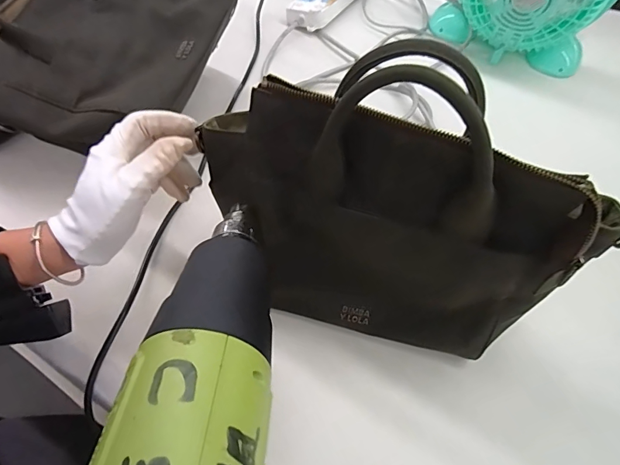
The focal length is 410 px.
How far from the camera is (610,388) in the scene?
376 mm

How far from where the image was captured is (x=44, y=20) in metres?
0.456

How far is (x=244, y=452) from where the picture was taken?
0.173 meters

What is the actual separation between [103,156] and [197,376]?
0.212 meters

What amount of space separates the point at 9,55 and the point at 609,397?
66.7 cm

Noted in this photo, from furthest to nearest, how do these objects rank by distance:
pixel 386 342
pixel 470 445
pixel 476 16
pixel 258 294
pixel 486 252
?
pixel 476 16 > pixel 386 342 > pixel 470 445 > pixel 486 252 > pixel 258 294

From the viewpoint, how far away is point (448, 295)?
1.120ft

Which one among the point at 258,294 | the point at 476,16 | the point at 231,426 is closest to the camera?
the point at 231,426

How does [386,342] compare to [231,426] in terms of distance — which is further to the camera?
[386,342]

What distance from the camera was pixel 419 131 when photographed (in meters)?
0.273

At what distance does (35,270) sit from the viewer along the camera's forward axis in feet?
1.033

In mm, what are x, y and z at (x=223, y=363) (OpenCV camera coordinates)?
(-39, 60, 188)

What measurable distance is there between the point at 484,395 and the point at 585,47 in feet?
2.156

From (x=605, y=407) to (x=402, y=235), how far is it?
0.804 ft

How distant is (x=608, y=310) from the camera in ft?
1.359

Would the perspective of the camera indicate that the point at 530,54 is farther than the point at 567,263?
Yes

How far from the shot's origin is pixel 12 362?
0.565 m

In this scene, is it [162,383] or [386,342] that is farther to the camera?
[386,342]

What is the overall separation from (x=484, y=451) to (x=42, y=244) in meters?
0.381

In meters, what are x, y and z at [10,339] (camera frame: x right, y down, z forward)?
(-0.244, 0.087, 0.329)

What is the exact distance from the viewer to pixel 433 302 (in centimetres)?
35.1

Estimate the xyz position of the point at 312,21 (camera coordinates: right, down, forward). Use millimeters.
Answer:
(3, -347, 676)

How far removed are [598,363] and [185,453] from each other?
15.36 inches
